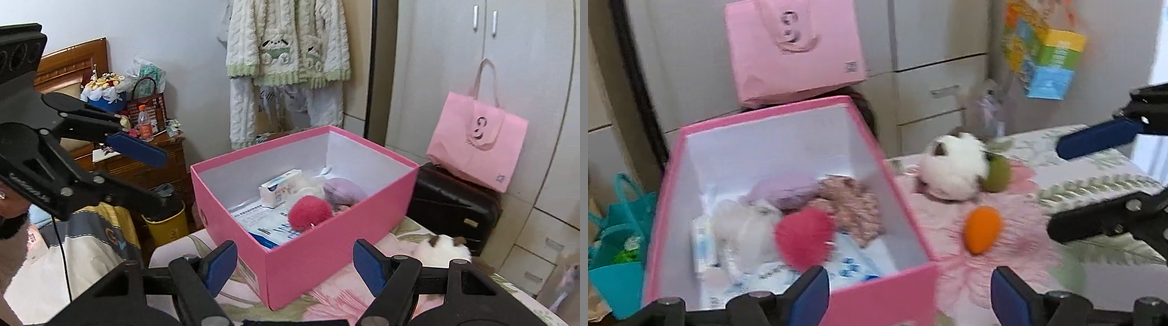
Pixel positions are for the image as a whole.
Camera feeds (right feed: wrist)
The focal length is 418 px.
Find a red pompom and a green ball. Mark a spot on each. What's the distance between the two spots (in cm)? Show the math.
Red pompom: at (803, 236), depth: about 36.6 cm
Green ball: at (997, 173), depth: about 48.6 cm
Gap across the image: about 20.9 cm
Depth gap = 48.6 - 36.6 = 12.0 cm
Straight-line distance = sqrt(gap across the image^2 + depth gap^2) = sqrt(20.9^2 + 12.0^2) = 24.1 cm
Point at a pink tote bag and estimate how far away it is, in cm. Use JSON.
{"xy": [795, 42], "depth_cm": 92.9}
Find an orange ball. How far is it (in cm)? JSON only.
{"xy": [982, 229], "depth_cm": 40.8}
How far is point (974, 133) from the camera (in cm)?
140.2
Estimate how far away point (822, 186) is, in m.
0.447
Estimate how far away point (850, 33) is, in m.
0.965
